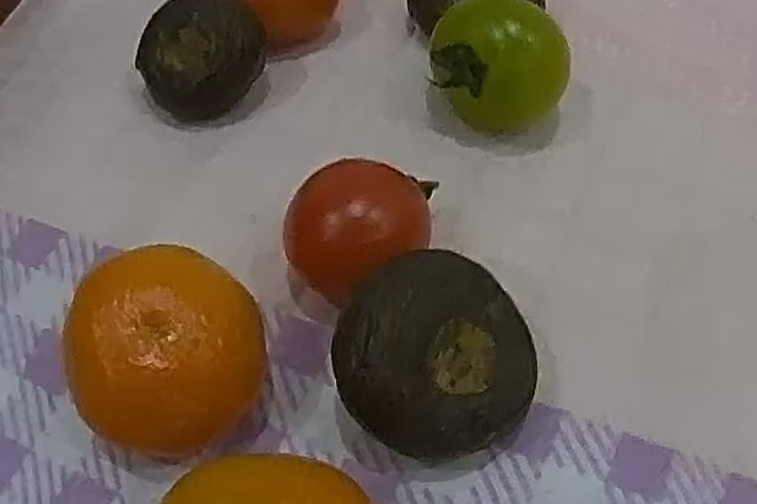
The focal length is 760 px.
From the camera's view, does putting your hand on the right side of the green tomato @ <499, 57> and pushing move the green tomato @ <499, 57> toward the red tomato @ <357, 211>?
Yes
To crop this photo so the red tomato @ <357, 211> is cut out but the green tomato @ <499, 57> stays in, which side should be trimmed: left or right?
Left
